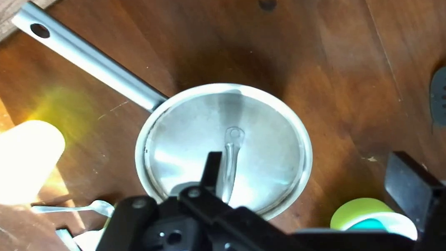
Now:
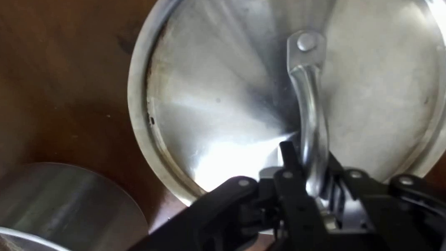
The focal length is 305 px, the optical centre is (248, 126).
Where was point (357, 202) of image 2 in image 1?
on the gripper
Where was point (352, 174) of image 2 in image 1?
on the gripper
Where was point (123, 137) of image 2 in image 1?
[259, 65]
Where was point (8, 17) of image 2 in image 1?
out of view
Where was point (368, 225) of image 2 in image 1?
on the gripper
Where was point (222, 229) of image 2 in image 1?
on the gripper
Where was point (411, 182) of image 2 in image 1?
on the gripper
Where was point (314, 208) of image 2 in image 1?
on the gripper
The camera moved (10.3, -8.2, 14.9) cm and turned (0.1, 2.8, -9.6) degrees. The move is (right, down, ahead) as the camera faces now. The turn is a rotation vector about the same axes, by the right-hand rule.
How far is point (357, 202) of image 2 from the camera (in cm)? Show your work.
Match in image 1: it moves with the camera, so can't triangulate
Estimated depth ≈ 10.1 cm
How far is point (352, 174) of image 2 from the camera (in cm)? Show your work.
Match in image 1: it moves with the camera, so can't triangulate
Estimated depth ≈ 12.6 cm
